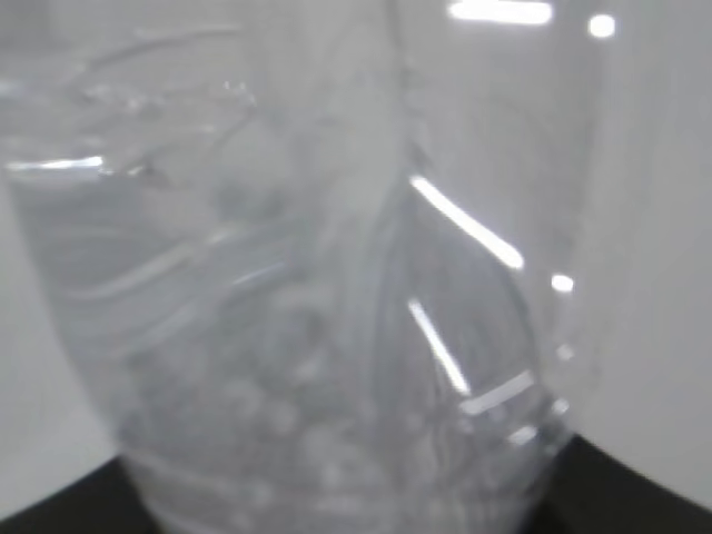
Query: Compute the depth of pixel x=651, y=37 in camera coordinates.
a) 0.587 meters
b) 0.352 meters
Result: b
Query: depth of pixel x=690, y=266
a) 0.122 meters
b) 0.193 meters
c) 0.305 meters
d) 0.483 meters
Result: c
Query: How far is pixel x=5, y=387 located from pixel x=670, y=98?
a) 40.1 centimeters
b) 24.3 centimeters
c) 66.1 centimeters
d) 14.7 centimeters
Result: a
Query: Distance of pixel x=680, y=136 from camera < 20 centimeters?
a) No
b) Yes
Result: a
